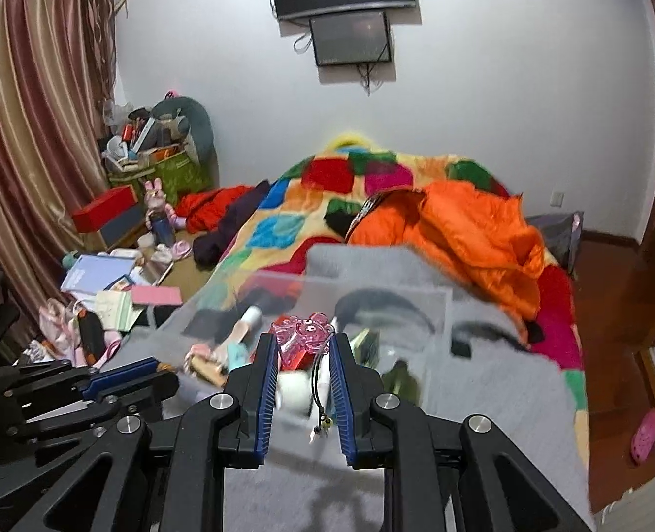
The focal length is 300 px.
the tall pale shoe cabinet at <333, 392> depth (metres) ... tall pale shoe cabinet not found
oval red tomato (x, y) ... no oval red tomato in this image
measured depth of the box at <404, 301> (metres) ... 0.29
